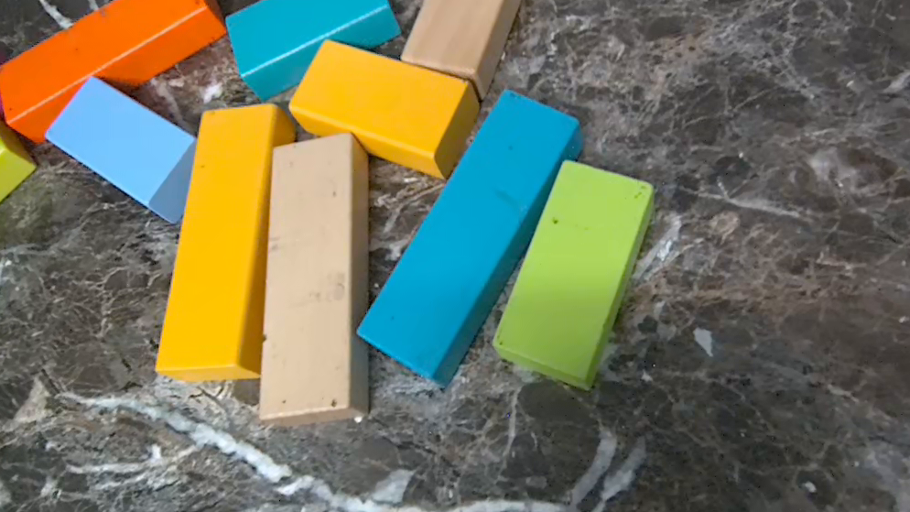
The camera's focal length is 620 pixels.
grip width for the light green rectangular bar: 32 mm.
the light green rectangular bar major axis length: 62 mm.
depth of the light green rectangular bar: 183 mm.
